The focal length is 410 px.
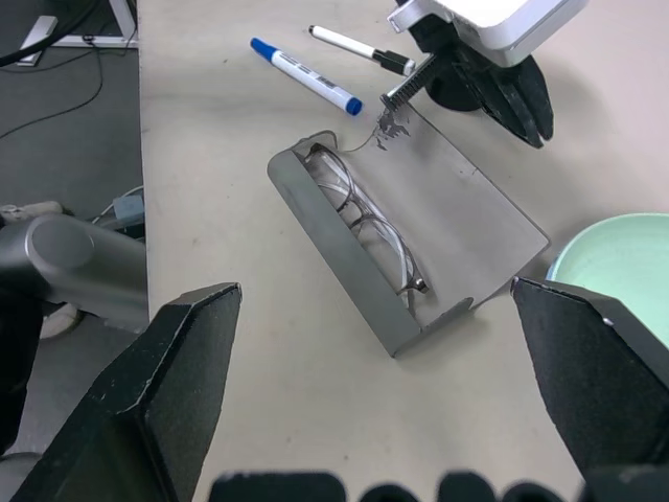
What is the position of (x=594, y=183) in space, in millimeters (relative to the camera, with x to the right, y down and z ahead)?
(204, -51, 312)

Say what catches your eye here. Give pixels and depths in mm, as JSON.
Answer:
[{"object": "case", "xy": [413, 241], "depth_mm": 267}]

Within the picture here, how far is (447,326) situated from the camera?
238mm

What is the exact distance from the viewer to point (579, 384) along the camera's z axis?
0.077 m

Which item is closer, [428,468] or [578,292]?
[578,292]

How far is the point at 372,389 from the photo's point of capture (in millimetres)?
217

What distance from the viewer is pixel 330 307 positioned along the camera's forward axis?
238mm

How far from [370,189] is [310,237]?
5.9 cm

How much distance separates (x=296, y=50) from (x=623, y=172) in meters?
0.288

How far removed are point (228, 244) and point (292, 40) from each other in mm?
220

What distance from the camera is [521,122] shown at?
0.800ft

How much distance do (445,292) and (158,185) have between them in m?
0.202

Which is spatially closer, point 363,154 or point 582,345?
point 582,345

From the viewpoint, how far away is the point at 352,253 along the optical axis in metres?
0.246

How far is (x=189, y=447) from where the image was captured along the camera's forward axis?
7.2 centimetres

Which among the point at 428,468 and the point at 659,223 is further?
the point at 659,223

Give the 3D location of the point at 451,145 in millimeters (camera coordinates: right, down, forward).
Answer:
(93, -79, 311)

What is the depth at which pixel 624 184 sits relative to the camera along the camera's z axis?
12.36 inches
